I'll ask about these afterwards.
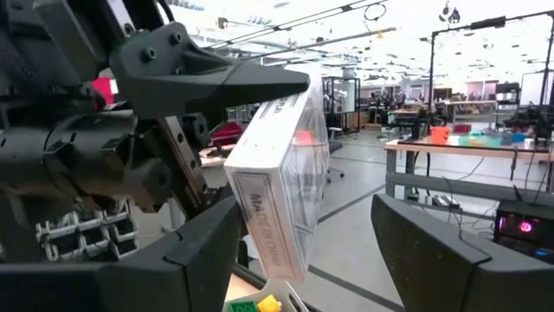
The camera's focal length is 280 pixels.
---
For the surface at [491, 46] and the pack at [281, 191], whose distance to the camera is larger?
the surface at [491, 46]
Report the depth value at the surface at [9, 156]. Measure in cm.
17.5 cm
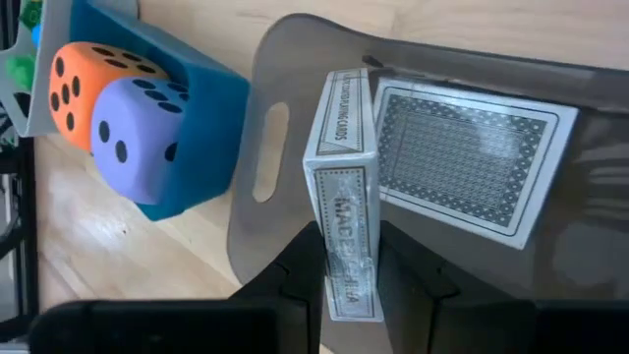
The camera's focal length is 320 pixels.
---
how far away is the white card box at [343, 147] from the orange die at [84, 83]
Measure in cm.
27.4 cm
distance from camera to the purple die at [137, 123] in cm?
22.0 cm
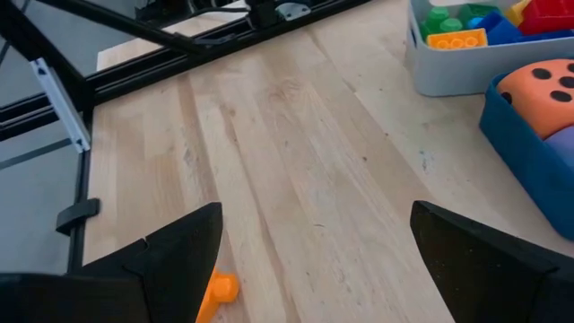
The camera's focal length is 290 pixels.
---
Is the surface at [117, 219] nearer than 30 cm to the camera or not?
no
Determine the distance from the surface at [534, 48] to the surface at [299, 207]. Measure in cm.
32.7 cm
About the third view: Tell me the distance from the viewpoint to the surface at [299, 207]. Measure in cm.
34.7 cm
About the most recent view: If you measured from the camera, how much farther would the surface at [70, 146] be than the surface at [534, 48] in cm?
19.1 cm
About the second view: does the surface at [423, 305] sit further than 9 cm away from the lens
no
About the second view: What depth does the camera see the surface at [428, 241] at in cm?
18.5 cm
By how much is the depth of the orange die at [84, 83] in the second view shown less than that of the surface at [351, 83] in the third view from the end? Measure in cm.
512.3 cm
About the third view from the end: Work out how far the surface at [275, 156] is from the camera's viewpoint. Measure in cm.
9.7 cm
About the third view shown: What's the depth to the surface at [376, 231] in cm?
31.5 cm
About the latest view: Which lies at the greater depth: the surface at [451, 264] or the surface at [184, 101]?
the surface at [184, 101]
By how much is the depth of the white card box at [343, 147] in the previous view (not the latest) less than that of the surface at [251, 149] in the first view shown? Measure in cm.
2.2 cm
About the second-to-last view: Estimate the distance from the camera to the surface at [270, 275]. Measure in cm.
6.6 cm
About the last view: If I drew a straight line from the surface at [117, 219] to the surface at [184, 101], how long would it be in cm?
21.8 cm
